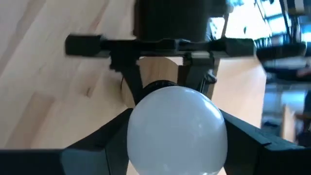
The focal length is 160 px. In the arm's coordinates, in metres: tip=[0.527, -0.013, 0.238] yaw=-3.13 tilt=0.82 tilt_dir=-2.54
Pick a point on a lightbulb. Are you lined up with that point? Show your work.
Lightbulb: pixel (176, 128)
Where the gripper would land if lowered vertically: (76, 103)
Offset right in the picture ≈ -0.024 m (measured parallel to the ground, though from here the point appears right of the landing spot)
Offset up in the picture ≈ -0.003 m
Picture right, in the arm's axes = (cos(yaw), sin(yaw)) = (cos(-3.13), sin(-3.13)) = (-1.000, -0.012)
Picture up, in the arm's axes = (-sin(yaw), cos(yaw)) = (0.012, -1.000)
Move = offset right · picture right + offset up · picture up = -0.024 · (-1.000, -0.012) + (-0.003) · (0.012, -1.000) = (0.024, 0.003) m
Goal = tip + move = (0.527, -0.013) + (0.024, 0.003) = (0.551, -0.010) m
Distance to move = √(0.024² + 0.003²) = 0.024 m
Lined up (within 0.02 m)? 0.024 ≥ 0.02, so no
